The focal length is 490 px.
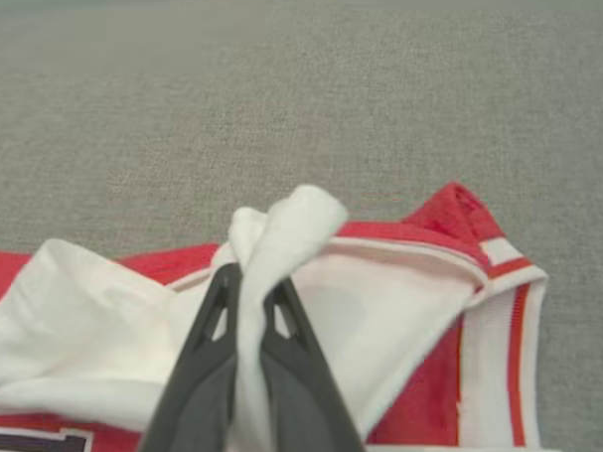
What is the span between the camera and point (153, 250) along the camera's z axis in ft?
0.639

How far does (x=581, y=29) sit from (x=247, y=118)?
17.4 cm

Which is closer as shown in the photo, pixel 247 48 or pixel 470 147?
pixel 470 147

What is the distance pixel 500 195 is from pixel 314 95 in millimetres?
100

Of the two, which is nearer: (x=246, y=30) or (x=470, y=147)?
(x=470, y=147)

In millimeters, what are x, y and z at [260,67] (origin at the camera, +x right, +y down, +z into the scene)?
(-23, -87, 270)

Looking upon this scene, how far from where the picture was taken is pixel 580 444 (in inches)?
5.71

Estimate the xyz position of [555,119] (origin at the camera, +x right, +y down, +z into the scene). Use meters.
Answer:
(0.107, -0.045, 0.225)

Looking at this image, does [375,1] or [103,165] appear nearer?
[103,165]

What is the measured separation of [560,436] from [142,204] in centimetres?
17.2

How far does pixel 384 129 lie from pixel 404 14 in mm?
100

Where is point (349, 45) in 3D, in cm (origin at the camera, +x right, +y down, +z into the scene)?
(2.5, -9.8, 27.5)

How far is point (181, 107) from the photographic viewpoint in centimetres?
25.5

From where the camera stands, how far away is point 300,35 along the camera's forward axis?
28.7cm

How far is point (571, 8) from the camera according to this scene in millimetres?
279

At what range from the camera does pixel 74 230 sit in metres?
0.206

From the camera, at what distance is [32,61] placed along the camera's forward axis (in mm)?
309

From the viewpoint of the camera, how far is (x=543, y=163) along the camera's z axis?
209 mm

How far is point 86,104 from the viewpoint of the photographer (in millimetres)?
267
